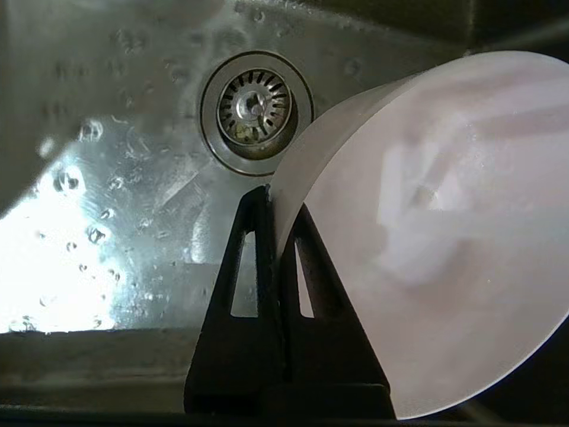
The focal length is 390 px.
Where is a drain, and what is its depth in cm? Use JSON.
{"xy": [256, 111], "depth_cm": 38.3}
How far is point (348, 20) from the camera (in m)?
0.392
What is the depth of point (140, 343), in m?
0.383
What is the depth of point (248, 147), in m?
0.386
